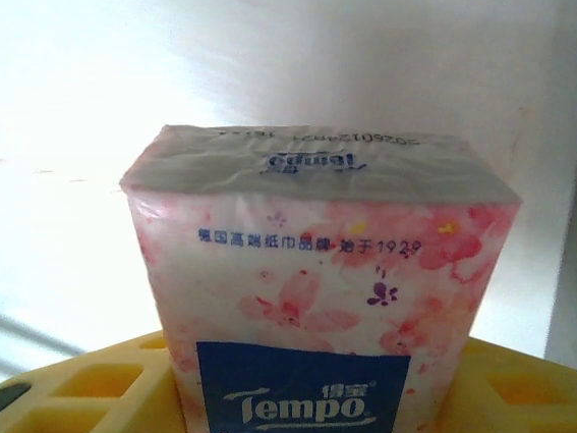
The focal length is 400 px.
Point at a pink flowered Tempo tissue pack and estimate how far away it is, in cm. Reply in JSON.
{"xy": [318, 252], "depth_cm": 5.1}
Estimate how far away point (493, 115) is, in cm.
11.0
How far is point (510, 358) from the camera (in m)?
0.074
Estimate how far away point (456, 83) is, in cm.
10.8
